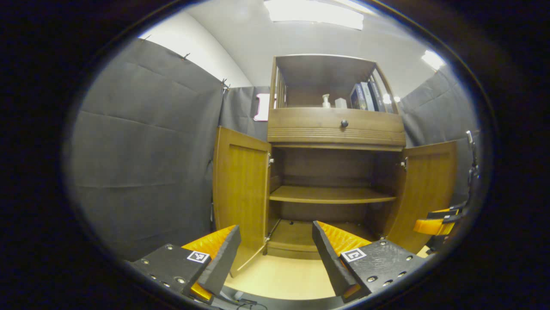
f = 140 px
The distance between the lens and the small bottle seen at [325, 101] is 74.1 cm.
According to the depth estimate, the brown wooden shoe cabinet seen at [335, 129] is 48.7 cm from the camera.
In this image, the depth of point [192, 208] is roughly 87.4 cm.
